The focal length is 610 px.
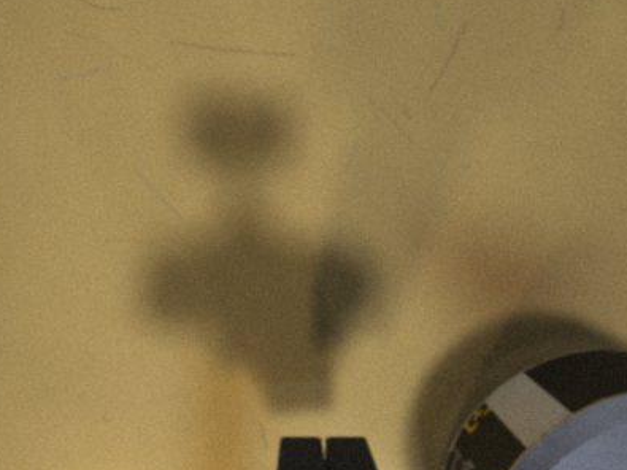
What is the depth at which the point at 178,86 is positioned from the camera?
145 mm

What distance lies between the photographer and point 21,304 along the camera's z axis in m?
0.15

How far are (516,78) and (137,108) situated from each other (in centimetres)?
9.3

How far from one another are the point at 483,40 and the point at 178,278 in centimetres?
9.6

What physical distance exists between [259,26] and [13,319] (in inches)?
3.67

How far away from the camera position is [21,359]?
0.15 m

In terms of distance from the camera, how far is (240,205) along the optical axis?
15.1cm

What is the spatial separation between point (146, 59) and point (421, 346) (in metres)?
0.10

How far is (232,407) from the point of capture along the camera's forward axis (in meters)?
0.16

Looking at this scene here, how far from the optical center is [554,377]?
6.04 inches

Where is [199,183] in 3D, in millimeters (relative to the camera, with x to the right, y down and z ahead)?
(-28, -13, 149)

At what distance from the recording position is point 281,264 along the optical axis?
0.15 m

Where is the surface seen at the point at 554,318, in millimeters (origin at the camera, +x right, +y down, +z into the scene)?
(66, 23, 166)

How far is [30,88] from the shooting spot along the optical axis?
0.464 ft

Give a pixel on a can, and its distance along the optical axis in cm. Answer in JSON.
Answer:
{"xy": [584, 466], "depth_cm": 13.4}
